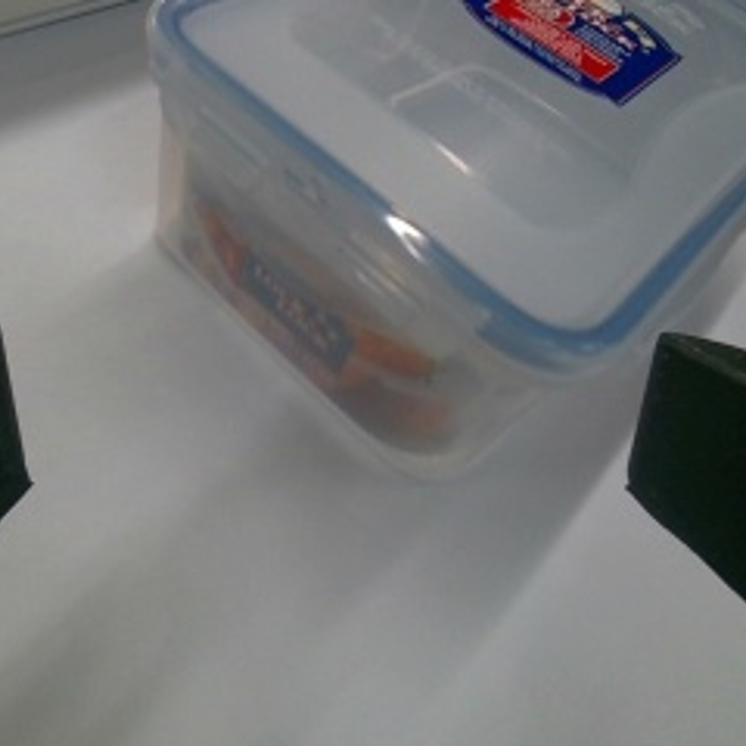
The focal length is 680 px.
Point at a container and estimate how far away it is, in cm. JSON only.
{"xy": [470, 175], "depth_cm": 13.7}
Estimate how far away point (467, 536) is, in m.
0.170
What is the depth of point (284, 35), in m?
0.149
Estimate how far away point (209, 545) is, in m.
0.154
